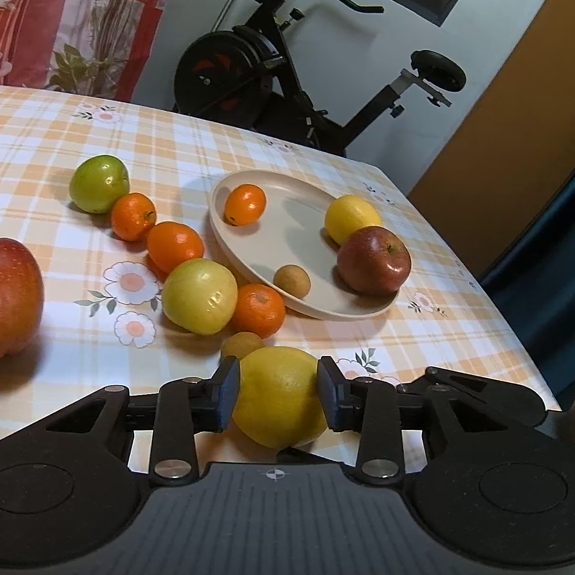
From the lemon at (279, 412), how far is the orange at (261, 310)? Tell me briefly.
3.5 inches or so.
Can you estimate how far the green fruit at (99, 182) is from the red apple at (373, 261)? Tell me briefly.
Straight line: 8.8 inches.
Tell me the width of the red apple at (373, 261) in the real world. Answer in a sentence.
My estimate is 2.4 inches.
From where this photo was taken, how far away is the lemon at (279, 412)? Answer in a sentence.
It's about 5.5 inches away.
